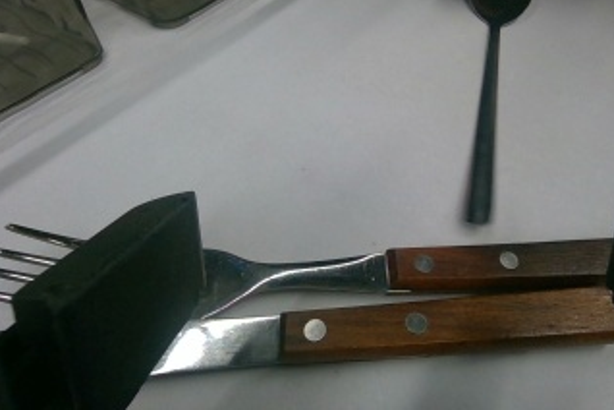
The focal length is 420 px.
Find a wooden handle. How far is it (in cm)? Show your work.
Location: (570, 318)
Edge pixels: (449, 301), (453, 353)
Size in pixels = √((453 - 449)² + (353 - 301)²) = 52 px
True size ≈ 1.4 cm
Distance = focal length · true size / size in pixels = 420 · 1.4 / 52 = 11.3 cm
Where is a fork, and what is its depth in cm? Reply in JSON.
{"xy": [495, 267], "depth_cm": 12.6}
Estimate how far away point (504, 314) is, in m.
0.12
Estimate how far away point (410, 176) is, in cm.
15.9
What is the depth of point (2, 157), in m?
0.15
